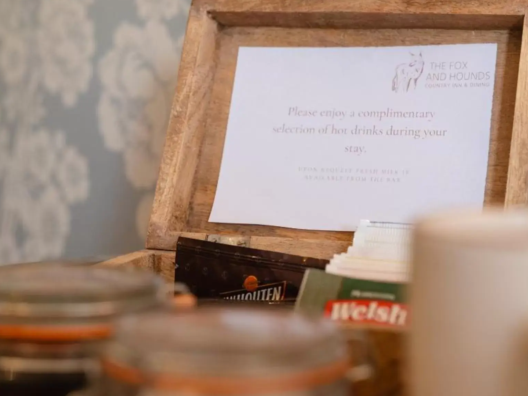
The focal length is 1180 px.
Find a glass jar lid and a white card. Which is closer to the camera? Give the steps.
Glass jar lid: at (226, 351), depth ~ 42.0 cm
White card: at (356, 134), depth ~ 77.6 cm
Compare the depths: 42.0 < 77.6
Closer to the camera: glass jar lid
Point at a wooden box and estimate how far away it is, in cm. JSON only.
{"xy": [341, 30], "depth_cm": 80.2}
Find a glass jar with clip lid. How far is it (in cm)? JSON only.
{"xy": [27, 355], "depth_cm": 48.0}
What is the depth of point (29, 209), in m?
1.043
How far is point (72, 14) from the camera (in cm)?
101.5
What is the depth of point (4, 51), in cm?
107.3
